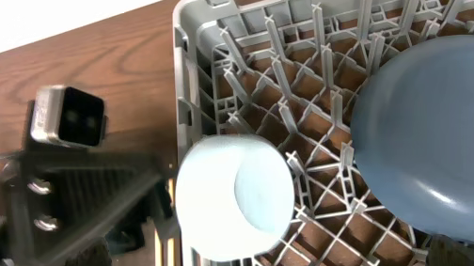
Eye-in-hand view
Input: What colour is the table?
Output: The table is brown.
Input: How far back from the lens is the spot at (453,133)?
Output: 25.3cm
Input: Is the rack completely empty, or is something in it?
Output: The rack is not empty, as there is dishware in it.
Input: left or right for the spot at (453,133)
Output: right
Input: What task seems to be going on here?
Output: The gripper seems to be putting dishes into a rack or taking them out of it.
